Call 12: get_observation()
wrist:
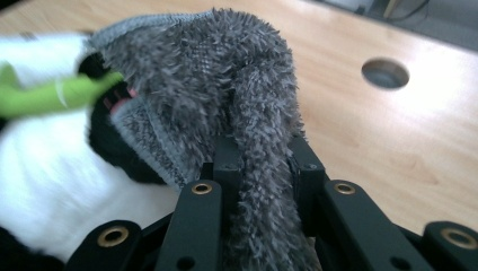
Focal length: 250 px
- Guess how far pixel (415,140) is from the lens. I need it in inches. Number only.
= 8.9
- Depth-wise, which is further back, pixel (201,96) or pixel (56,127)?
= pixel (56,127)
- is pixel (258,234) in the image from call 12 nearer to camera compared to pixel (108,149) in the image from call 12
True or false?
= True.
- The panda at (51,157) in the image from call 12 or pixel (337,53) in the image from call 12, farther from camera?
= pixel (337,53) in the image from call 12
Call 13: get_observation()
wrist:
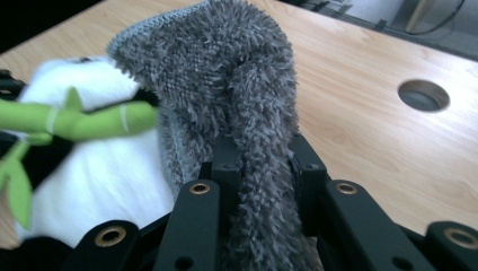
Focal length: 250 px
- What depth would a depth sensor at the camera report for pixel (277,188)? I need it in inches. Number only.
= 3.0
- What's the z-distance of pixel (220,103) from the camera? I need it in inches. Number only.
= 4.3
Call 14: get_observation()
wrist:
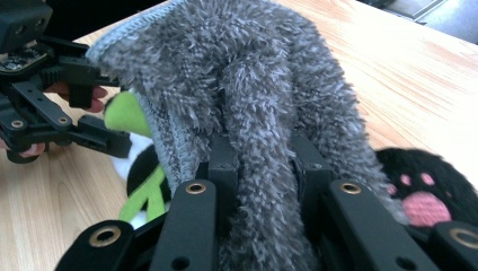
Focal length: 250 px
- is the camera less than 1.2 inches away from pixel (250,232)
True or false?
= False.
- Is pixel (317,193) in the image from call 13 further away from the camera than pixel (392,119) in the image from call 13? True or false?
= False.
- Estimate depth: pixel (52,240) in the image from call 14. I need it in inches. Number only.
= 8.1
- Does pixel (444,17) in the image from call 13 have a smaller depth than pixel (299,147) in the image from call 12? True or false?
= False.
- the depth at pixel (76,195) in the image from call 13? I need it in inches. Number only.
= 5.0
